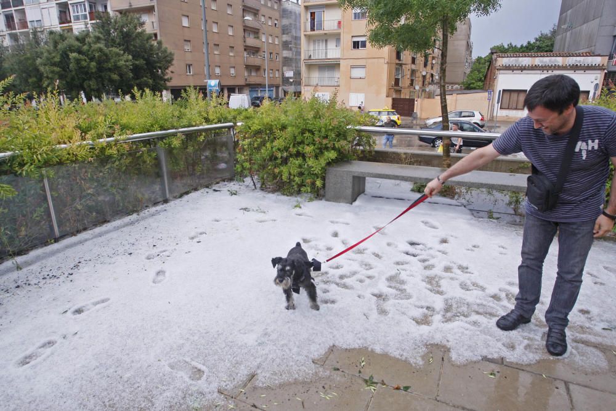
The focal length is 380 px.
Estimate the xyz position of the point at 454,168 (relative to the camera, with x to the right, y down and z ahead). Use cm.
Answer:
(107, -27, 278)

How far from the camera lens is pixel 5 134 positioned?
12.5 ft

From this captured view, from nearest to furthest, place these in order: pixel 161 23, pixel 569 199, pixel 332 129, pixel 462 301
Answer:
pixel 569 199 → pixel 462 301 → pixel 332 129 → pixel 161 23

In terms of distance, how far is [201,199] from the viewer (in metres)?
6.04

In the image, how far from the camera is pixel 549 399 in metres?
2.28

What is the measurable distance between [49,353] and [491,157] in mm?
3362

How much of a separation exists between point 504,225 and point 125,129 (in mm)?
5221

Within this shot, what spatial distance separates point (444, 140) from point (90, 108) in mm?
5466

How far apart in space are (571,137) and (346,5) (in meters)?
6.66

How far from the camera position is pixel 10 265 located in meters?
3.85

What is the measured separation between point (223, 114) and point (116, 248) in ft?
11.6

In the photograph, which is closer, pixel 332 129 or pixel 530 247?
pixel 530 247

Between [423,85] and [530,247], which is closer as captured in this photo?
[530,247]

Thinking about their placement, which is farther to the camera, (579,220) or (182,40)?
(182,40)

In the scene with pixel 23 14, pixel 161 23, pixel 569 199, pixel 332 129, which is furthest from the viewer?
pixel 23 14

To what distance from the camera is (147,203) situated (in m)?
5.48

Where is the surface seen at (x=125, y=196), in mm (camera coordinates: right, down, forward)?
(-2431, -123, 5098)

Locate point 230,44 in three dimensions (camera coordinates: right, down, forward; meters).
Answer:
(-10.06, -20.84, 49.28)

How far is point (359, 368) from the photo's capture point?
8.33 feet

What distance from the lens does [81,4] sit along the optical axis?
4319cm

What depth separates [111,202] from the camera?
490 cm

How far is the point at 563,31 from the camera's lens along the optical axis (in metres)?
40.5

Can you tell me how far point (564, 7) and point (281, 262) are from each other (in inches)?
2030
